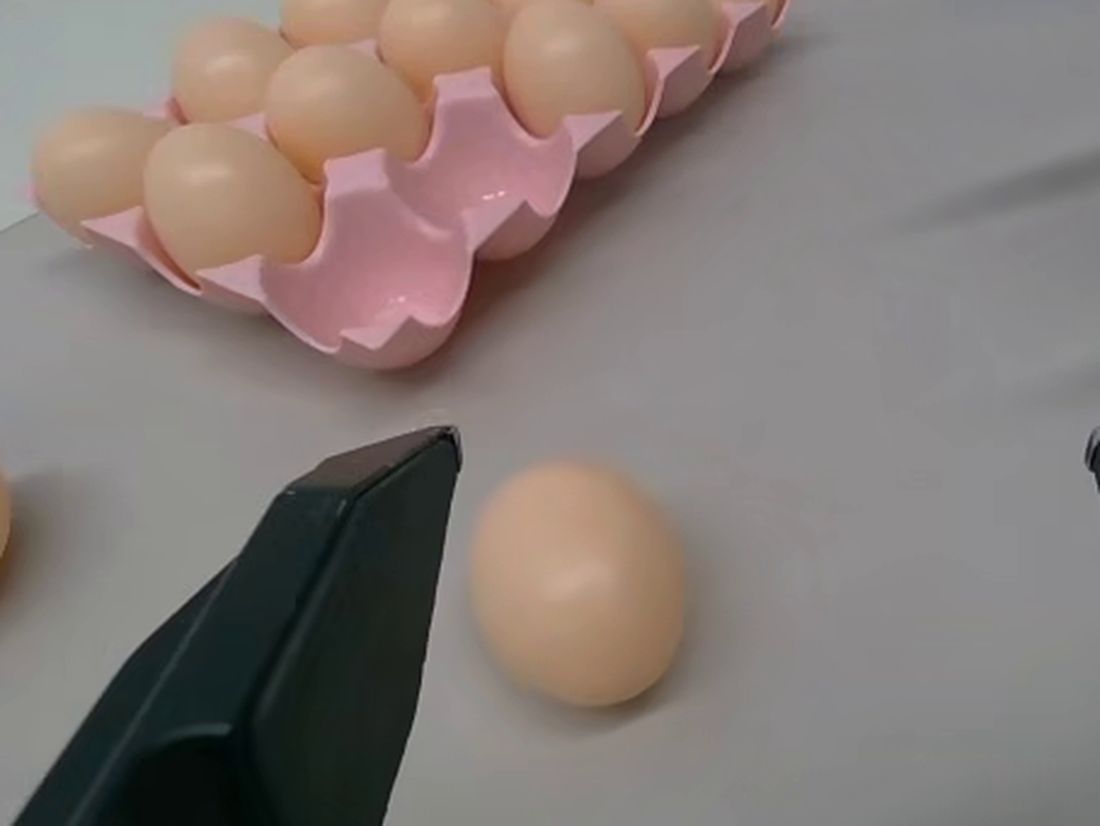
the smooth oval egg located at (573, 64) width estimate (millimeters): 38
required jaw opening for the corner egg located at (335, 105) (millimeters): 39
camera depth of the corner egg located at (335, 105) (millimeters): 255
